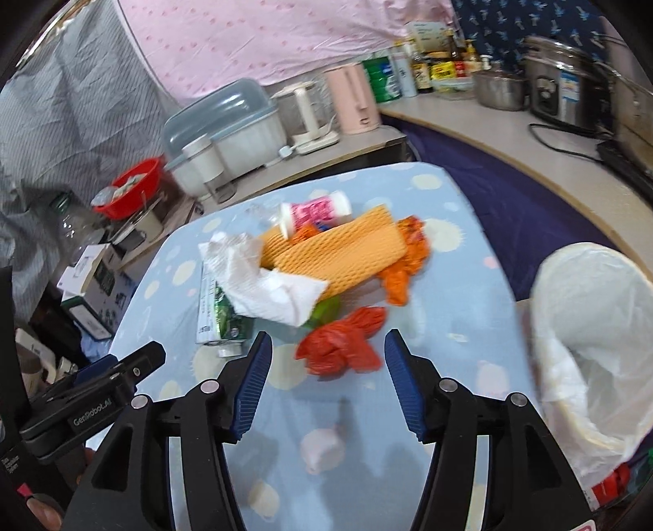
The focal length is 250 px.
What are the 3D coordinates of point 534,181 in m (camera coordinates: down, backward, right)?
(-0.185, -0.355, 0.411)

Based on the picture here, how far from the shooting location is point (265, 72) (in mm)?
670

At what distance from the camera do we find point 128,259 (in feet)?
2.290

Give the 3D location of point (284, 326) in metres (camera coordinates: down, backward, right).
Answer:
(0.059, -0.282, -0.050)

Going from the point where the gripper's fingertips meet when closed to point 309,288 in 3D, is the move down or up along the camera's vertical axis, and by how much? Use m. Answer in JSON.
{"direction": "up", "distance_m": 0.023}

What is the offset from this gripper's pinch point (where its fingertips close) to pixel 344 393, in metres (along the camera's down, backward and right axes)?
(0.071, -0.084, 0.014)

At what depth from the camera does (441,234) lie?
0.305 m

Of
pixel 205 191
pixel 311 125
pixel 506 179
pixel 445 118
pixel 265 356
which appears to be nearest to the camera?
pixel 265 356

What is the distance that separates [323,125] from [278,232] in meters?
0.563

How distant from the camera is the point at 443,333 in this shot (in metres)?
0.223

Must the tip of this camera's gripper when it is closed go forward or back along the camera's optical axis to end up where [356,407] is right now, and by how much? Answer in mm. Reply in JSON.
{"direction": "forward", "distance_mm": 72}

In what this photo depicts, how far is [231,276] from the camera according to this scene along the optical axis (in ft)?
0.829

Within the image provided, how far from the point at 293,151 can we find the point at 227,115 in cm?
25.4

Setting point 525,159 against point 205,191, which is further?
point 205,191

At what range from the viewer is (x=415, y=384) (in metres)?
0.078

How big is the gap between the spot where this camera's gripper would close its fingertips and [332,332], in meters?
0.082

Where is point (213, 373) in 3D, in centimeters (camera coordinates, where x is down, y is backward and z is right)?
(11.8, -26.4, -13.8)

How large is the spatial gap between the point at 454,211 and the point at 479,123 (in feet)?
1.155

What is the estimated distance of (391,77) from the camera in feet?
2.257

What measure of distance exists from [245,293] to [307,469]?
0.181 metres

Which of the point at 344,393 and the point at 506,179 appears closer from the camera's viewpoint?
the point at 344,393

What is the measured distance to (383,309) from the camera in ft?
0.822

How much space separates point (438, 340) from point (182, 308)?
0.369 metres

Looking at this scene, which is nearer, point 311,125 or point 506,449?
point 506,449

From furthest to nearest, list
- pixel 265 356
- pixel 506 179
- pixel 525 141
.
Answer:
pixel 506 179 > pixel 525 141 > pixel 265 356

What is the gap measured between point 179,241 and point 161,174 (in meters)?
0.514

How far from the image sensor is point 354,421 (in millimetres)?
193
